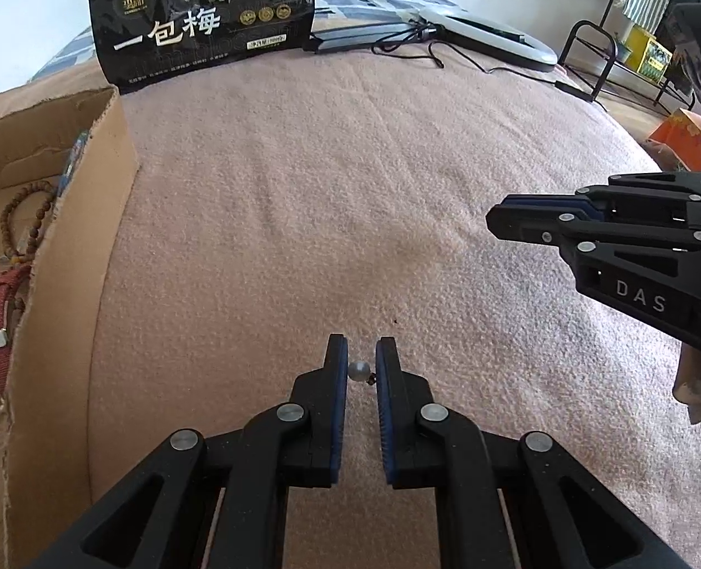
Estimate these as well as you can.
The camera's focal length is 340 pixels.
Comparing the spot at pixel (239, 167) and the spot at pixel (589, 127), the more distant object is the spot at pixel (589, 127).
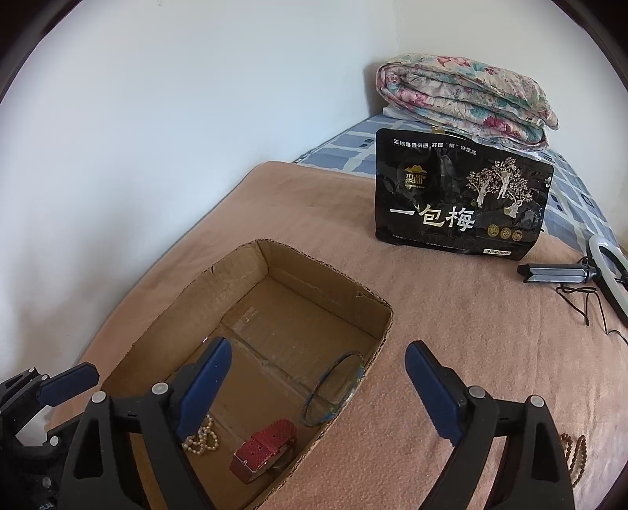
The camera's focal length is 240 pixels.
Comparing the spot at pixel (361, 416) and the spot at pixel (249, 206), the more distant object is the spot at pixel (249, 206).
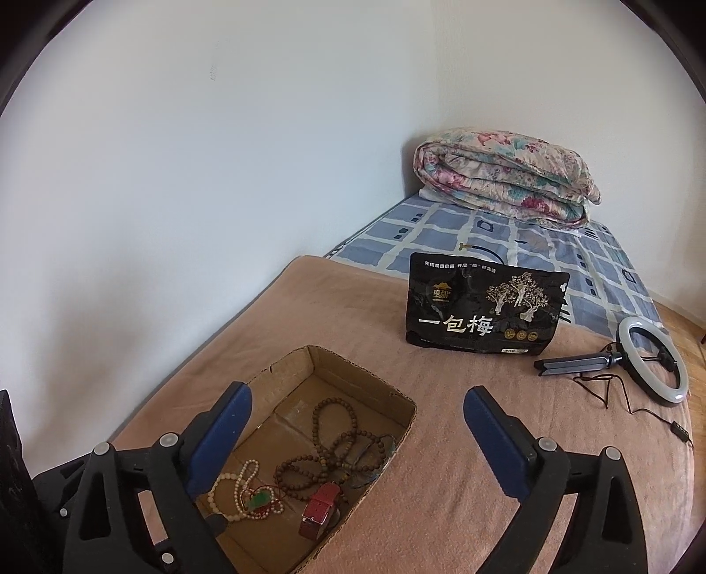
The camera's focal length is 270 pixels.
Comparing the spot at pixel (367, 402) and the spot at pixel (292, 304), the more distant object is the spot at pixel (292, 304).
